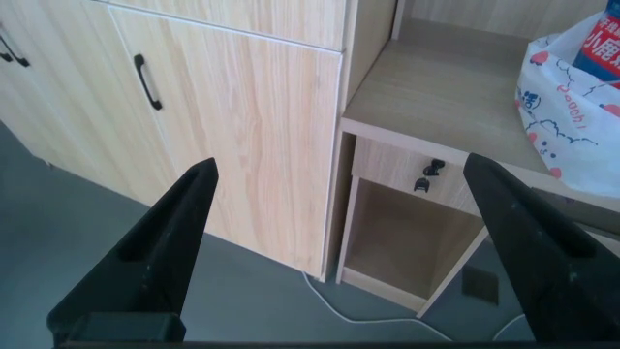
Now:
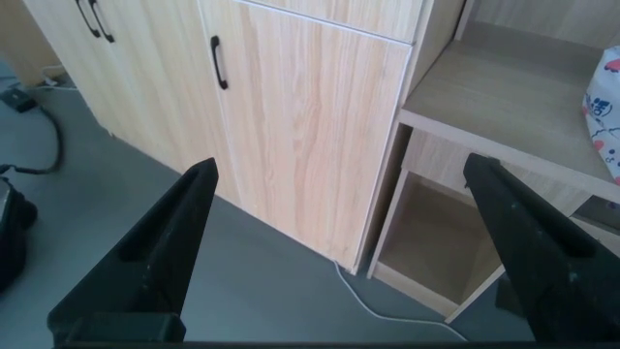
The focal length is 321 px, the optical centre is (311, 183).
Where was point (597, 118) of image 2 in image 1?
[528, 111]
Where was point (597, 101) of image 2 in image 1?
[527, 94]
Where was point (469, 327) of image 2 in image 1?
[439, 318]
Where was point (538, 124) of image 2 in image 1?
[476, 121]
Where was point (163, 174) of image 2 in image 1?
[113, 201]
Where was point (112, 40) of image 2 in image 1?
[27, 63]
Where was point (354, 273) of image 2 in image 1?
[322, 281]
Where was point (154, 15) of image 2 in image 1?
[68, 36]
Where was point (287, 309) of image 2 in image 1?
[257, 328]
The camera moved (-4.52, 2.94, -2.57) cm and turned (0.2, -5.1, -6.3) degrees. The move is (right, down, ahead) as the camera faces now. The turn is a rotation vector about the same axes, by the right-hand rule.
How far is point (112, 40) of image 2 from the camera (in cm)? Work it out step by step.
In image 1: (27, 63)
Lens distortion: small
Without the rotation = (27, 63) rotated by (-0.2, 5.1, 6.3) degrees = (88, 46)
Disparity in x = 88 - 112 = -24 px
Pixels from centre = 88 - 311 = -223 px
Depth = (focal length * move right - pixels from centre * move ahead) / disparity = (321 * (-4.52) - (-223) * (-2.57)) / (-24) = (-1450.92 - 573.11) / (-24) = -2024.03 / (-24) = 84.3 cm
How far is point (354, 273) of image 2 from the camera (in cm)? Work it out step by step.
In image 1: (322, 281)
Lens distortion: small
Without the rotation = (322, 281) rotated by (-0.2, 5.1, 6.3) degrees = (340, 285)
Disparity in x = 340 - 354 = -14 px
Pixels from centre = 340 - 311 = 29 px
Depth = (focal length * move right - pixels from centre * move ahead) / disparity = (321 * (-4.52) - 29 * (-2.57)) / (-14) = (-1450.92 - (-74.53)) / (-14) = -1376.39 / (-14) = 98.3 cm
